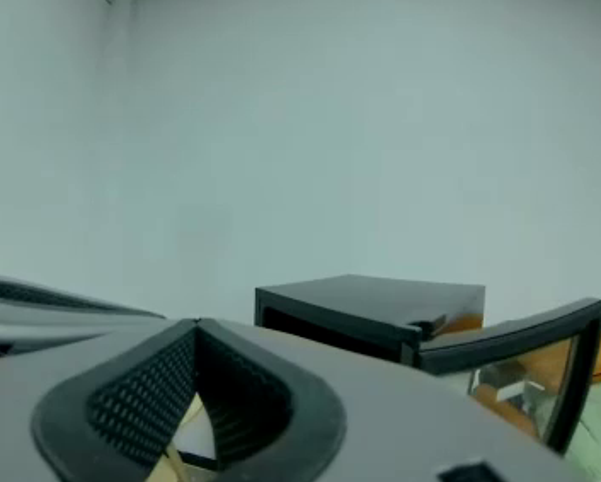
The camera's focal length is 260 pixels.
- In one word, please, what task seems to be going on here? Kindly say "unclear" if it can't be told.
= unclear
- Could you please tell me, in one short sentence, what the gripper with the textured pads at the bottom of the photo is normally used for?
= It is normally used for grasping and holding objects.
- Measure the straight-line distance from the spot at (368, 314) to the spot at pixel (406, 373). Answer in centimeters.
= 37.2
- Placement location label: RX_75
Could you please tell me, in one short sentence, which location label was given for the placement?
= The placement location label is RX_75.
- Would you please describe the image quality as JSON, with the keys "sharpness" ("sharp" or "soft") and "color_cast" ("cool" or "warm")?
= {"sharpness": "soft", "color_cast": "cool"}
